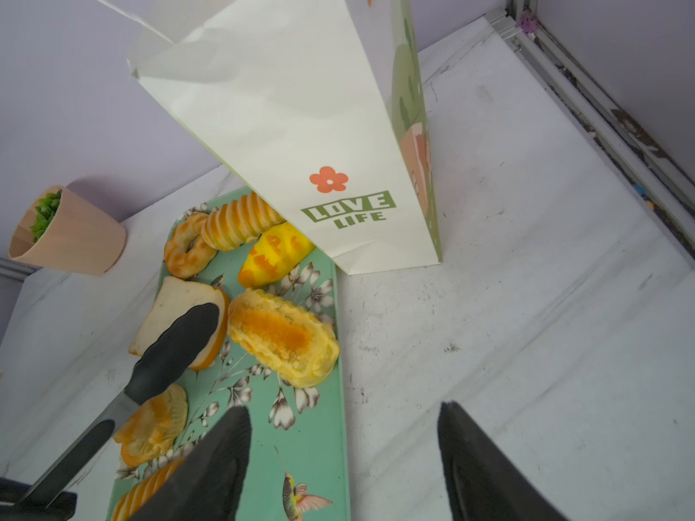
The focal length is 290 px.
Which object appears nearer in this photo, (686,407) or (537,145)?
(686,407)

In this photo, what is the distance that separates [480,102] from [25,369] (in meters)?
0.907

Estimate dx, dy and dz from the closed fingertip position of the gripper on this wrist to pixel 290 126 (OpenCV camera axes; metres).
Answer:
(-0.029, -0.119, 0.066)

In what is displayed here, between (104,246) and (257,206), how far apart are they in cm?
36.3

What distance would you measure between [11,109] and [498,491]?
710 millimetres

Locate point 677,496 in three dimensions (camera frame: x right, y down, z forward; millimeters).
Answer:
(216, 144, 200)

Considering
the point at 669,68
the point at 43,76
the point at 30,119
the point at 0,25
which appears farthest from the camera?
the point at 30,119

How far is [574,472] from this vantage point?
0.728ft

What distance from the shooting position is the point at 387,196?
214 millimetres

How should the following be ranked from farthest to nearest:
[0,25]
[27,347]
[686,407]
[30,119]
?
[27,347] → [30,119] → [0,25] → [686,407]

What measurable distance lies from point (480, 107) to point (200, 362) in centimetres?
46.5

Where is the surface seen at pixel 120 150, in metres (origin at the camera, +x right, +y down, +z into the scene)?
(-0.414, -0.187, 0.516)

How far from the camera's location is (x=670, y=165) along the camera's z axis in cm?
30.4

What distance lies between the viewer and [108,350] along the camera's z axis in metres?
0.480

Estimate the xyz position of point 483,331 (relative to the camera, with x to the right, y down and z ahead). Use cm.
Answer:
(12.7, 6.1, 27.7)

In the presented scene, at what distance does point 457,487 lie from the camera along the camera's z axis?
85mm

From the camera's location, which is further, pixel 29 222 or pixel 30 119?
pixel 29 222

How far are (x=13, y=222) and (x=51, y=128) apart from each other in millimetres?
298

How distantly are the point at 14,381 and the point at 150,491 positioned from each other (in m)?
0.516

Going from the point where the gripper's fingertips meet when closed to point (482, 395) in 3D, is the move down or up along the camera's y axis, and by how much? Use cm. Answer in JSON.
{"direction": "down", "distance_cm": 6.2}

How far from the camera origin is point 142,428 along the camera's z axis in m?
0.326

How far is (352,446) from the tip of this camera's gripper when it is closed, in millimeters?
223

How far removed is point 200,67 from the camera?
0.435ft

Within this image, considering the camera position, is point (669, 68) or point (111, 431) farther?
point (669, 68)

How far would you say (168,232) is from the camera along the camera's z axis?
53.4 centimetres

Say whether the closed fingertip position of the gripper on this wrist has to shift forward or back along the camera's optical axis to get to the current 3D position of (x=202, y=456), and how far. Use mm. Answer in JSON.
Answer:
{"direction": "back", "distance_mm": 23}

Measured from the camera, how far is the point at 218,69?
0.133 meters
